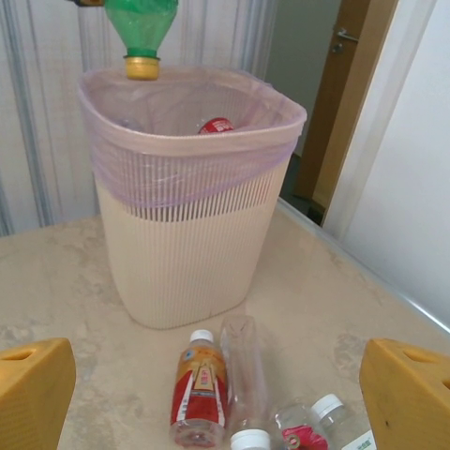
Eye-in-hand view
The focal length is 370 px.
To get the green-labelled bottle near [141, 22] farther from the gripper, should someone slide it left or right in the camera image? Left.
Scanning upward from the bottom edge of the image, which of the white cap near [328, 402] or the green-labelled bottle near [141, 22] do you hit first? The white cap.
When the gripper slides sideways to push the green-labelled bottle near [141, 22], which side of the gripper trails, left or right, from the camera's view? Right.
